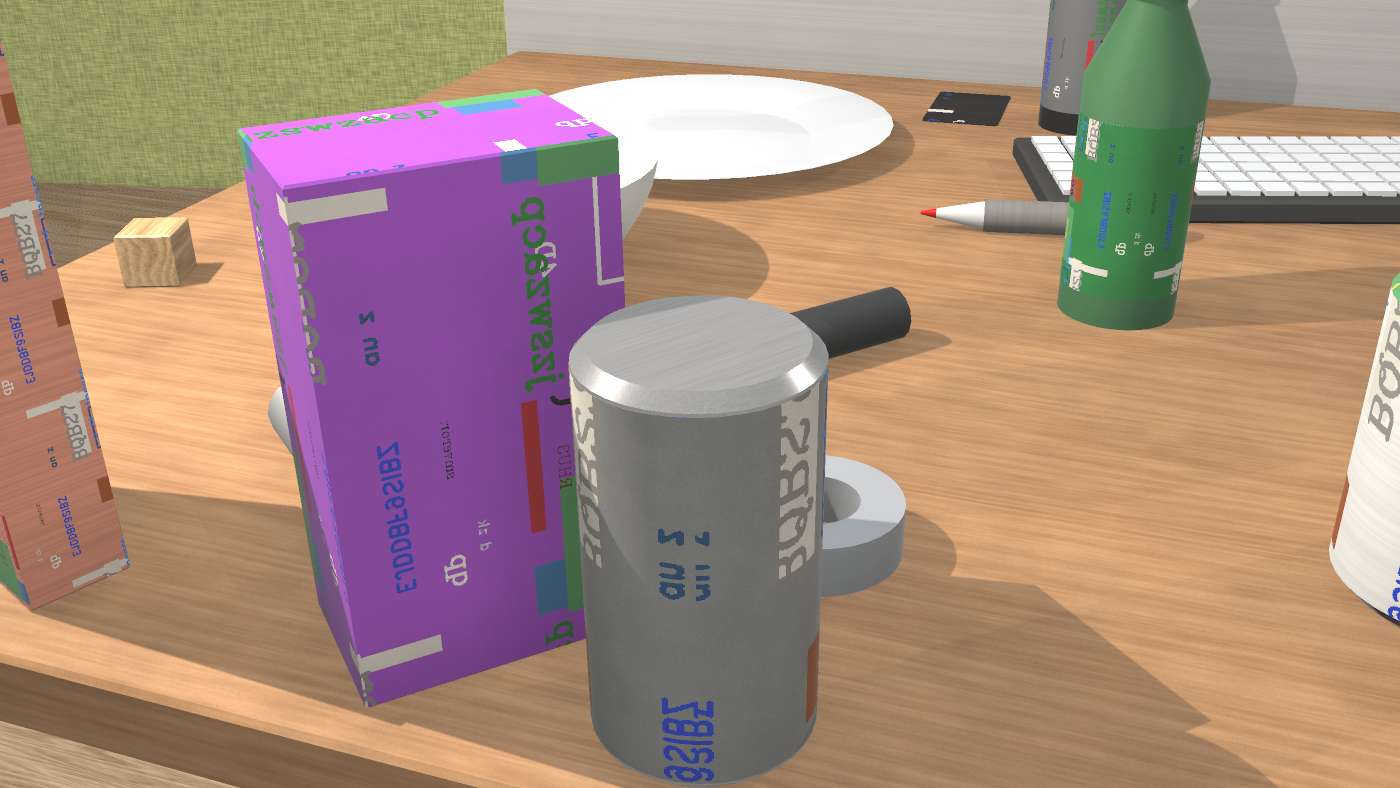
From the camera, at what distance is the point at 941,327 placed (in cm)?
64.1

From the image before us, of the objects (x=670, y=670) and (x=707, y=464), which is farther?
(x=670, y=670)

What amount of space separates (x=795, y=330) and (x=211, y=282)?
1.514 ft

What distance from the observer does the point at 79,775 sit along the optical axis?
173.2 centimetres

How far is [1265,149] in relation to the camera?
0.836m

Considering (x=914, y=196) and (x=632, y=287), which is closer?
(x=632, y=287)

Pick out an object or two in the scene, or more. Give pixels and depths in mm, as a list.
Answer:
- plate (736, 122): 955 mm
- card (967, 108): 993 mm

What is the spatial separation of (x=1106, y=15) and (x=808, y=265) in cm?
33.0

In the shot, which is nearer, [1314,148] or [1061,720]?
[1061,720]

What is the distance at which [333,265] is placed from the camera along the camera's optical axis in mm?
339

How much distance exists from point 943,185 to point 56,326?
0.555 metres

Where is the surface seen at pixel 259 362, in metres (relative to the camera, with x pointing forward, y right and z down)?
(0.616, -0.203, -0.015)

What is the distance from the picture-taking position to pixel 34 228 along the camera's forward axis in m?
0.408

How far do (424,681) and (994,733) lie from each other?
170 mm

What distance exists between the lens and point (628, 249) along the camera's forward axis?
2.432 feet

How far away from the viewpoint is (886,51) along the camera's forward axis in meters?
1.079

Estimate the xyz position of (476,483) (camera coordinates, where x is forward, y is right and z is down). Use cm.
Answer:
(38.5, -6.4, 2.6)

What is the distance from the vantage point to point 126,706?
41.2 cm
